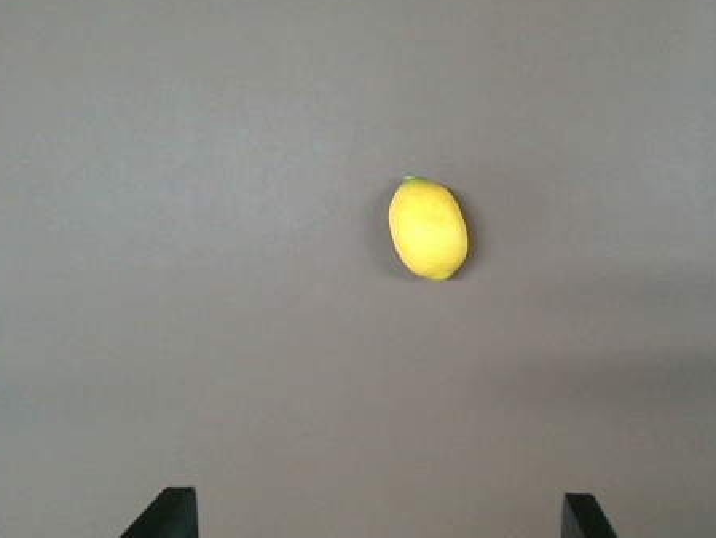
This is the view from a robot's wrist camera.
**Let me check the distance from the surface at 61,500 to the surface at 560,347.
A) 51 cm
B) 34 cm**
A) 51 cm

**Let me check the distance from the surface at 251,474 to the surface at 426,409.
A) 9 cm
B) 18 cm**
B) 18 cm

**Let me check the distance from the surface at 67,391 to the surface at 501,436.
A) 22 cm
B) 42 cm**
B) 42 cm

**Tell me if the surface at 251,474 is nearer to the camera than 41 cm.
A) Yes
B) No**
B) No

**Estimate depth: the surface at 67,391.
A) 62 cm
B) 131 cm**
A) 62 cm

**Does the surface at 273,470 lie beyond 100 cm of the camera?
A) Yes
B) No**
B) No

**What distance is the surface at 61,500 from the camera at?
A) 486 cm
B) 246 cm
C) 125 cm
D) 63 cm**
D) 63 cm

**How far into the scene is the surface at 501,436, counting from the camera?
A) 57 cm
B) 31 cm
C) 102 cm**
A) 57 cm

